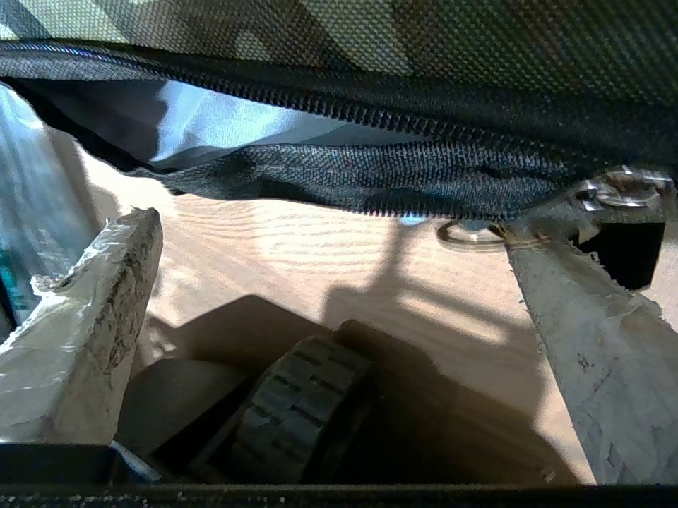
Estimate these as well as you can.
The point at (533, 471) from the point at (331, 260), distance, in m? That's roughly 0.219 metres.
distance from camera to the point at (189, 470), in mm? Maybe 287 millimetres.
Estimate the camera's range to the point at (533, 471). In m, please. Somewhere near 0.353 metres.
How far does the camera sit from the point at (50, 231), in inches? 20.8 inches or so.
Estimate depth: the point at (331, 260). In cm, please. It's about 34.8 centimetres away.
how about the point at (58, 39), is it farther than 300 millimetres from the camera No.
